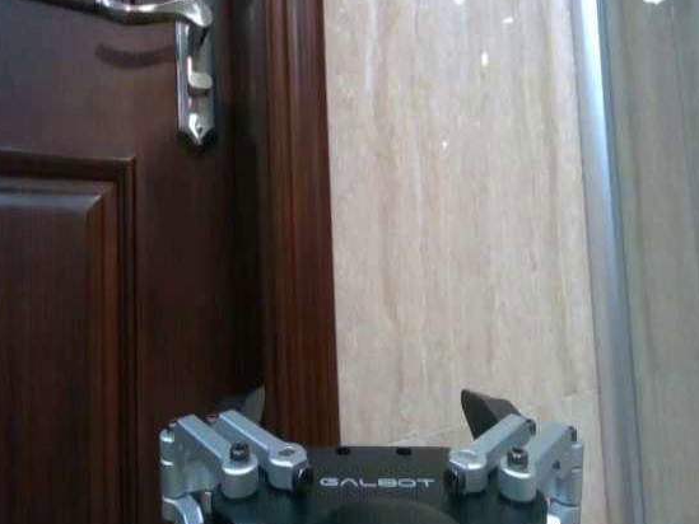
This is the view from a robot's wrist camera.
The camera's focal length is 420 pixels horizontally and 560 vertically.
> How much distance separates the camera from the spot at pixel (191, 9) in centimeters? Number only.
47.7
> At what distance from the camera does the spot at pixel (130, 378) appear in centimeters? Number only.
44.6
> Let me know the depth of the spot at pixel (366, 209). Answer in centimeters. Number only.
47.7
> Say which is more distant from the camera: the spot at pixel (672, 480) or the spot at pixel (280, 215).
spot at pixel (672, 480)
> What is the direct line distance between the spot at pixel (191, 9) and the spot at pixel (366, 209) in centimeters? Number only.
26.7
